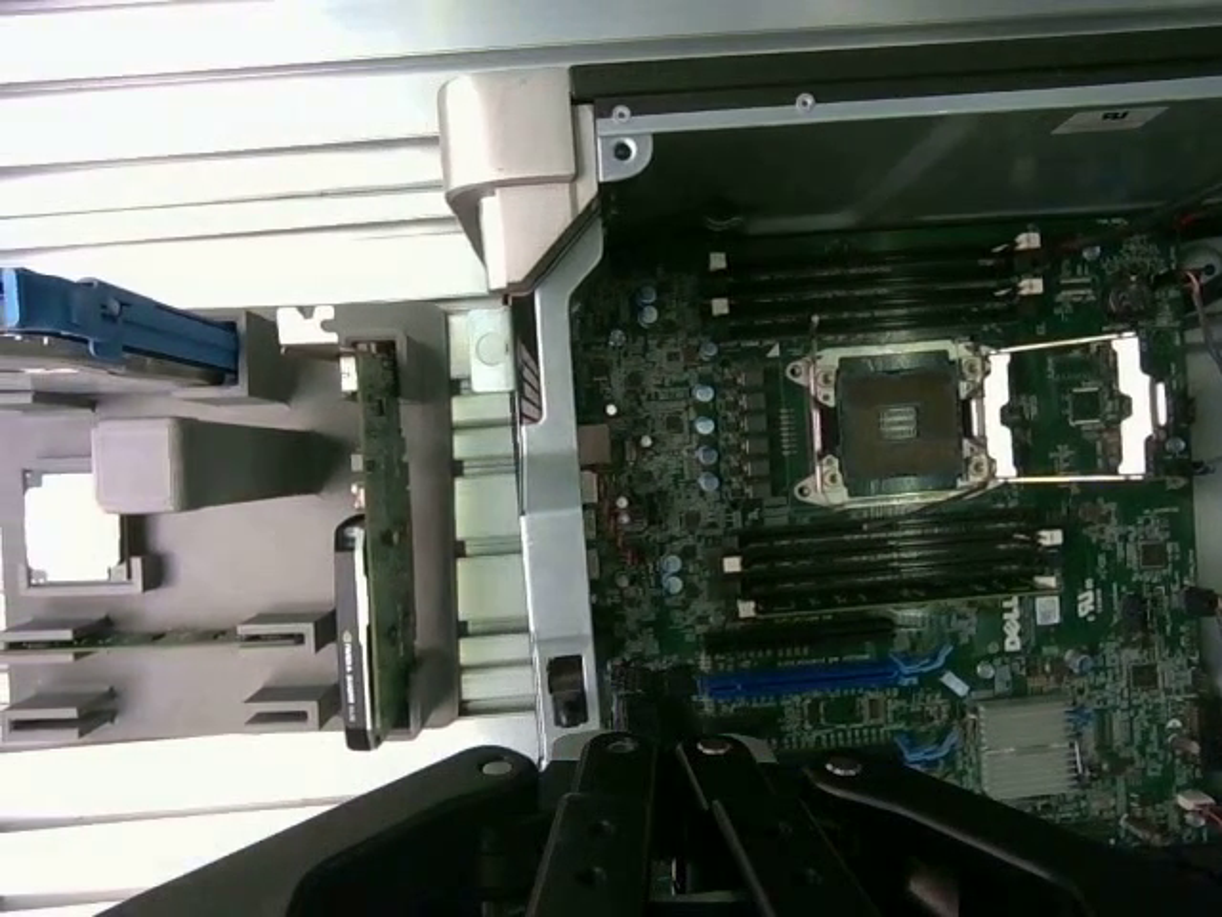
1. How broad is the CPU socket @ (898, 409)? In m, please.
0.080m
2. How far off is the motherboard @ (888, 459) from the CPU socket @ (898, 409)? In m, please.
0.024m
